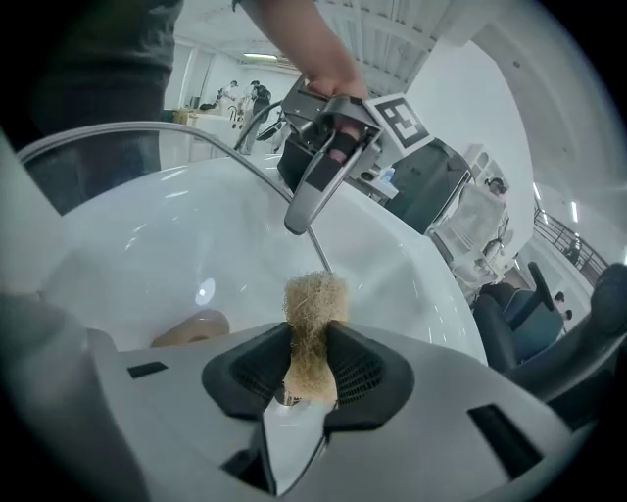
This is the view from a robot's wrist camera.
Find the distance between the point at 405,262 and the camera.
That's 8.5in.
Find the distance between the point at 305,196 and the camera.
That's 5.0in.
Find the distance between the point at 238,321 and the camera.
That's 5.9in.
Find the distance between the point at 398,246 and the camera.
That's 9.7in.
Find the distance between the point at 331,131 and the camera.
That's 5.1in.
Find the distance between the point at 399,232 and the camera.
That's 10.6in.
